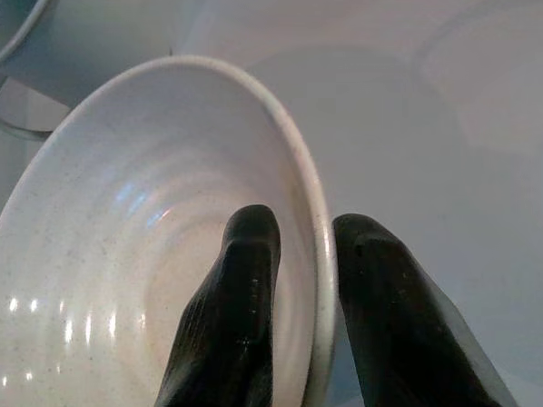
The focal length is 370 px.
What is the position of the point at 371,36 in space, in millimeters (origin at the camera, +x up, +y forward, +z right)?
(70, 153, 42)

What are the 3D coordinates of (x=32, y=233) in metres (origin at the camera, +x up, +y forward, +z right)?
(-0.013, 0.164, -0.106)

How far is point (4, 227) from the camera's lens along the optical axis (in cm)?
15.9

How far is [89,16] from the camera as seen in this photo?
20.2 centimetres

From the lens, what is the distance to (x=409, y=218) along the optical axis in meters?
0.12

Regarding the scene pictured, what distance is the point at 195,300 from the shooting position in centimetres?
7.2

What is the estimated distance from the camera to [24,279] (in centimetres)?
16.4

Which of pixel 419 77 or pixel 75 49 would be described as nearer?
pixel 419 77

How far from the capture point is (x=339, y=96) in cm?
15.2

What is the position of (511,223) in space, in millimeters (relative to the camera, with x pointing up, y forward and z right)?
(-6, 109, 72)

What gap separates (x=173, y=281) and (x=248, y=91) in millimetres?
97

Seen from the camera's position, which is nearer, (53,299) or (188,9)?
(53,299)

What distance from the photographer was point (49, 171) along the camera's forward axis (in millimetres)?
160

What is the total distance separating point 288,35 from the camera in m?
0.18

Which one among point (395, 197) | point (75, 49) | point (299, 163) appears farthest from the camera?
point (75, 49)

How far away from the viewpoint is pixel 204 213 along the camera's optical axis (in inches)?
6.29

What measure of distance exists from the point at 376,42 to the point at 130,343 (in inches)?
6.61

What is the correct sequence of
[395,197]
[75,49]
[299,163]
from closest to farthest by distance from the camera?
1. [299,163]
2. [395,197]
3. [75,49]

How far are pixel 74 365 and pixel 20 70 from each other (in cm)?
15.0

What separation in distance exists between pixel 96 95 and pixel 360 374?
0.14m

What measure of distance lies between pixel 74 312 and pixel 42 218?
0.04 metres

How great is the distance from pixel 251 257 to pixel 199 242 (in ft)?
0.29

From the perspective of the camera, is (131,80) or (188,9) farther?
(188,9)
